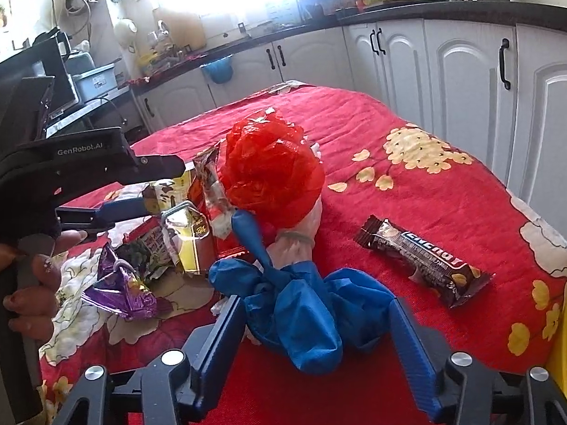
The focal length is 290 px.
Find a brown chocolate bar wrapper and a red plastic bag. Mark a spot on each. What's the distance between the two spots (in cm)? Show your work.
Brown chocolate bar wrapper: at (426, 261), depth ≈ 14.2 cm
Red plastic bag: at (272, 168), depth ≈ 13.5 cm
Difference in the image plane ≈ 9.2 cm
Depth difference = 14.2 - 13.5 = 0.7 cm
Distance = sqrt(difference in the image plane^2 + depth difference^2) = sqrt(9.2^2 + 0.7^2) = 9.2 cm
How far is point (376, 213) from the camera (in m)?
0.202
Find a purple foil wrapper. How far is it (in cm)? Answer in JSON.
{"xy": [122, 286], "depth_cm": 15.9}
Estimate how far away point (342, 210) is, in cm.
21.1
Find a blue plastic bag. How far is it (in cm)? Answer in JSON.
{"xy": [300, 312], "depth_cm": 9.7}
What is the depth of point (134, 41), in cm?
134.0
